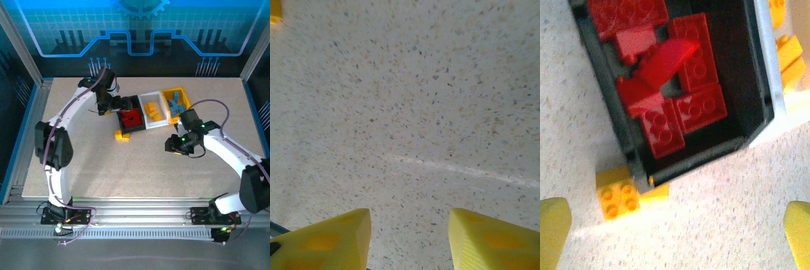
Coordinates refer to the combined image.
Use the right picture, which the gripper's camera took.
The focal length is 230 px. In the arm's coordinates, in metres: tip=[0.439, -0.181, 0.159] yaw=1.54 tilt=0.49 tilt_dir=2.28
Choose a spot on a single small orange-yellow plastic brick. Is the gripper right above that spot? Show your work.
Single small orange-yellow plastic brick: pixel (619, 193)
Spot straight below the gripper: (640, 164)
Offset right in the picture ≈ -0.010 m
Offset up in the picture ≈ -0.037 m
Picture right, in the arm's axes = (cos(yaw), sin(yaw)) = (cos(1.54), sin(1.54)) = (0.031, 1.000)
Picture up, in the arm's axes = (-sin(yaw), cos(yaw)) = (-1.000, 0.031)
Move = offset right · picture right + offset up · picture up = -0.010 · (0.031, 1.000) + (-0.037) · (-1.000, 0.031) = (0.037, -0.011) m
Goal = tip + move = (0.439, -0.181) + (0.037, -0.011) = (0.476, -0.192) m
Length of the move = √(0.037² + (-0.011)²) = 0.039 m
Lined up (within 0.02 m)? 0.039 ≥ 0.02, so no
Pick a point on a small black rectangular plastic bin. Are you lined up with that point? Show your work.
Small black rectangular plastic bin: pixel (619, 115)
Spot straight below the gripper: (640, 164)
Offset right in the picture ≈ -0.013 m
Offset up in the picture ≈ 0.034 m
Picture right, in the arm's axes = (cos(yaw), sin(yaw)) = (cos(1.54), sin(1.54)) = (0.031, 1.000)
Picture up, in the arm's axes = (-sin(yaw), cos(yaw)) = (-1.000, 0.031)
Move = offset right · picture right + offset up · picture up = -0.013 · (0.031, 1.000) + 0.034 · (-1.000, 0.031) = (-0.034, -0.012) m
Goal = tip + move = (0.439, -0.181) + (-0.034, -0.012) = (0.405, -0.193) m
Length of the move = √((-0.034)² + (-0.012)²) = 0.036 m
Lined up (within 0.02 m)? 0.036 ≥ 0.02, so no
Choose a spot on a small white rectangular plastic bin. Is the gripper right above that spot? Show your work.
Small white rectangular plastic bin: pixel (769, 62)
Spot straight below the gripper: (640, 164)
Offset right in the picture ≈ 0.100 m
Offset up in the picture ≈ 0.070 m
Picture right, in the arm's axes = (cos(yaw), sin(yaw)) = (cos(1.54), sin(1.54)) = (0.031, 1.000)
Picture up, in the arm's axes = (-sin(yaw), cos(yaw)) = (-1.000, 0.031)
Move = offset right · picture right + offset up · picture up = 0.100 · (0.031, 1.000) + 0.070 · (-1.000, 0.031) = (-0.067, 0.102) m
Goal = tip + move = (0.439, -0.181) + (-0.067, 0.102) = (0.372, -0.079) m
Length of the move = √((-0.067)² + 0.102²) = 0.122 m
Lined up (within 0.02 m)? 0.122 ≥ 0.02, so no
